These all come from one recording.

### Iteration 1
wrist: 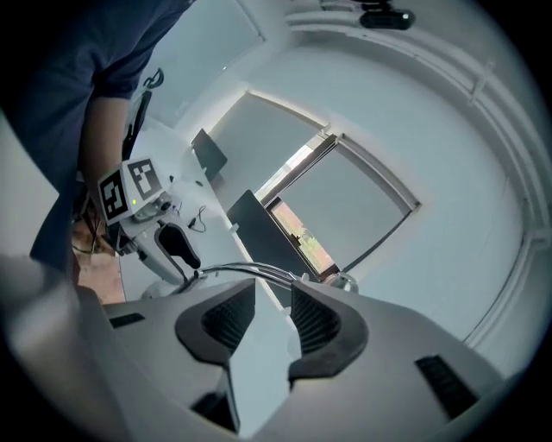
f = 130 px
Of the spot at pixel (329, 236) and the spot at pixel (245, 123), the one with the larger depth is the spot at pixel (245, 123).

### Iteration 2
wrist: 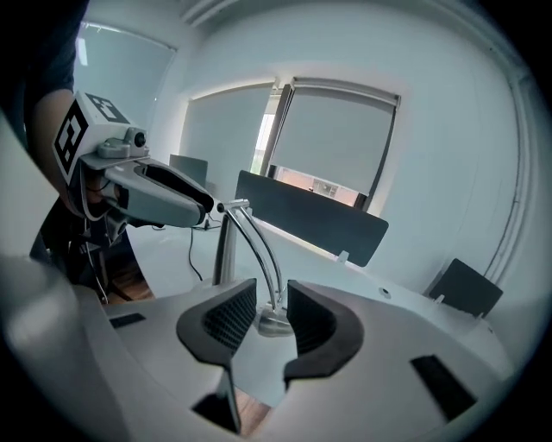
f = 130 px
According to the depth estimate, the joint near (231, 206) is 158 millimeters from the camera.
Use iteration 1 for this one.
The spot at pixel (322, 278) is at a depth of 871 millimeters.
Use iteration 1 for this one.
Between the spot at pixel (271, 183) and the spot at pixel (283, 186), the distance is 115 millimeters.
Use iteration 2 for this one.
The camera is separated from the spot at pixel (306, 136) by 782 millimeters.
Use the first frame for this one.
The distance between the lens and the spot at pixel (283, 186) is 1002 millimeters.
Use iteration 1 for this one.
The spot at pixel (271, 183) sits 1052 millimeters from the camera.
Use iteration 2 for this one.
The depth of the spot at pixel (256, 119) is 858 millimeters.
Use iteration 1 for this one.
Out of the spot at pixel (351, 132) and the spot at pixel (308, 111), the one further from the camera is the spot at pixel (308, 111).
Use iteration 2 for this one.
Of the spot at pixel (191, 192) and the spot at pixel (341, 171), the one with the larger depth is the spot at pixel (341, 171).
